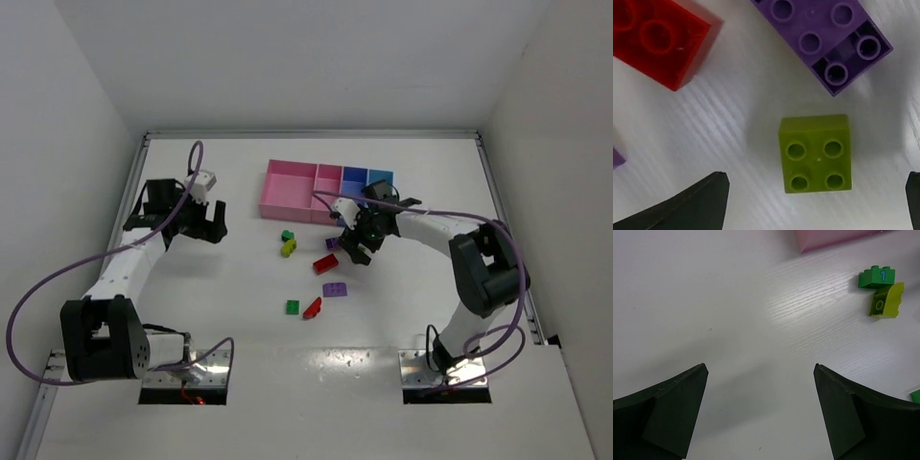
Measured in 3D, the distance from the long red brick at (624, 5) to the spot at pixel (665, 139) is 65 mm.
Measured in 3D, the distance from the yellow-green square brick at (816, 153) to the spot at pixel (723, 117) is 50 mm.
Measured in 3D, the distance from the spot at pixel (724, 39) to the spot at pixel (656, 115) is 51 mm.
Measured in 3D, the distance from the spot at pixel (706, 35) to the spot at pixel (632, 2) is 29 mm.
The distance between the lens and the long red brick at (624, 5) is 144 mm.
